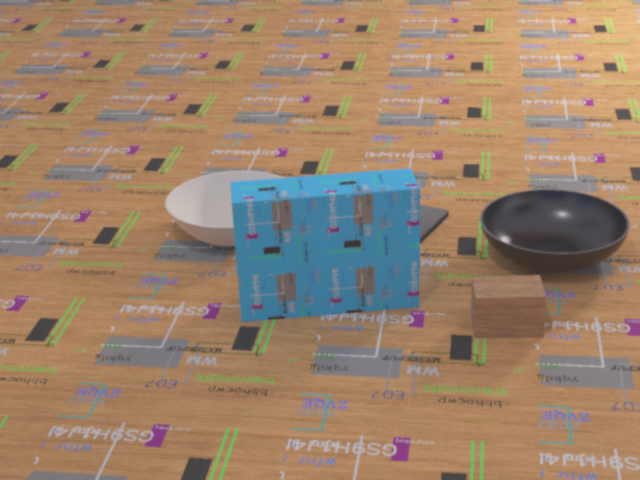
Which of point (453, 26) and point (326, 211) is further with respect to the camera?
point (453, 26)

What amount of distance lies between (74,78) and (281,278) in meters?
1.05

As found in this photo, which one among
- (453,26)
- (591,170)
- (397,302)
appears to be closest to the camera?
(397,302)

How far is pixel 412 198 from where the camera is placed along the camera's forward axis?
4.302ft

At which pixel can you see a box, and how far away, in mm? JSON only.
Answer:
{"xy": [327, 244], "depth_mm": 1328}

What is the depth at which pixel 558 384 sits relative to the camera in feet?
4.01

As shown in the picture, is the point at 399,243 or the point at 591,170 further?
the point at 591,170

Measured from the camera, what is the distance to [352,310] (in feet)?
4.50

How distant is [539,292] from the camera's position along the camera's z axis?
4.238 feet

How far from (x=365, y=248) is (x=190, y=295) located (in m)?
0.25

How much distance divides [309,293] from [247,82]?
0.89 m

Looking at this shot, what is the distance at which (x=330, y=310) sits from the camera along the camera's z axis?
136.9 centimetres

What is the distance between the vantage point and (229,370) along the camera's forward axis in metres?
1.27

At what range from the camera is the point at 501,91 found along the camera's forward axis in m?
2.06

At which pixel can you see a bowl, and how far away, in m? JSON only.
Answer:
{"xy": [554, 229], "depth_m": 1.534}

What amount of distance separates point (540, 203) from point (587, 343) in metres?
0.31

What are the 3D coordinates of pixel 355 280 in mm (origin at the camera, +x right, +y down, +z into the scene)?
(43, 49, 1354)

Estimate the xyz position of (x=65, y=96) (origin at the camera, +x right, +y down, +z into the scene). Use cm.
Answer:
(-48.3, -27.3, 212.9)

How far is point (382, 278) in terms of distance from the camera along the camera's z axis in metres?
1.36
